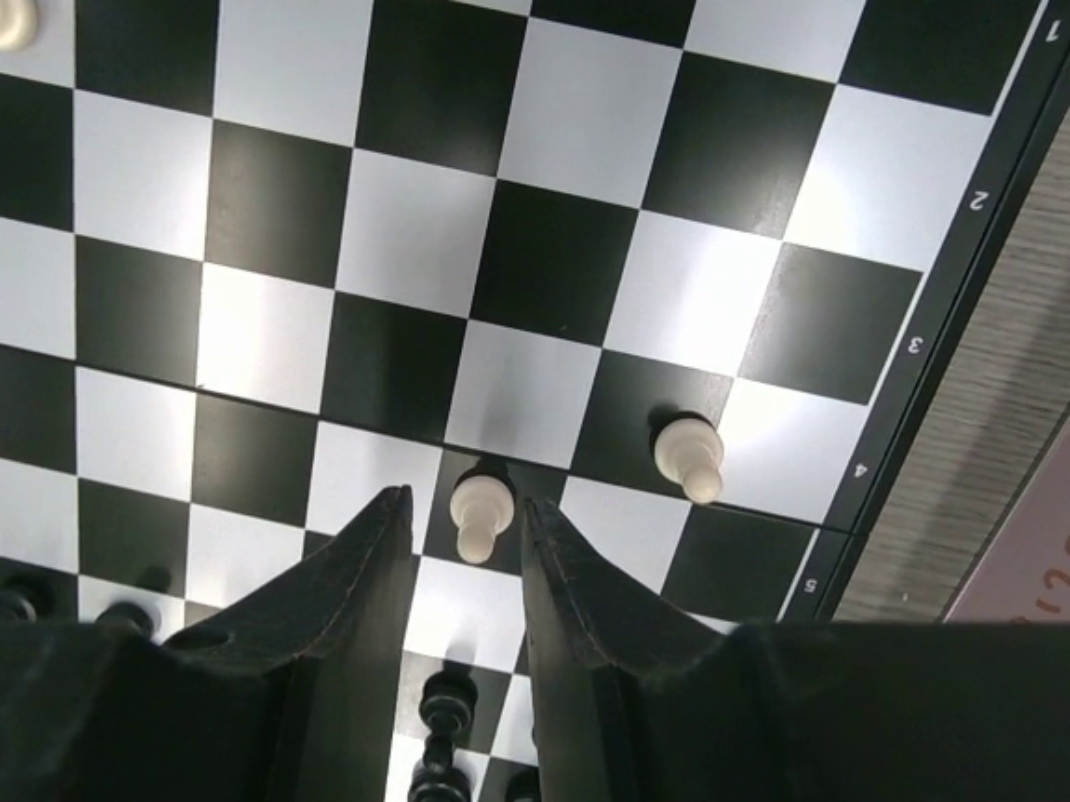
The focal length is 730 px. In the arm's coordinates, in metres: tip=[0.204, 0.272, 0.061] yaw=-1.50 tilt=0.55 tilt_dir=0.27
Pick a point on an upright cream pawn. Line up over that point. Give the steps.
Upright cream pawn: at (479, 516)
Spot straight below the gripper: (482, 455)
Error right in the image ≈ 0.001 m
Error up in the image ≈ -0.010 m
Image right, in the arm's axes = (cos(yaw), sin(yaw)) = (cos(-1.50), sin(-1.50)) = (0.071, -0.997)
Image up, in the arm's axes = (-sin(yaw), cos(yaw)) = (0.997, 0.071)
Move = error right · image right + error up · image up = 0.001 · (0.071, -0.997) + (-0.010) · (0.997, 0.071) = (-0.010, -0.002) m
Target = tip + move = (0.204, 0.272) + (-0.010, -0.002) = (0.194, 0.270) m
Distance to move = √((-0.010)² + (-0.002)²) = 0.010 m
Lined up before the move (within 0.02 m)? 0.010 < 0.02, so yes
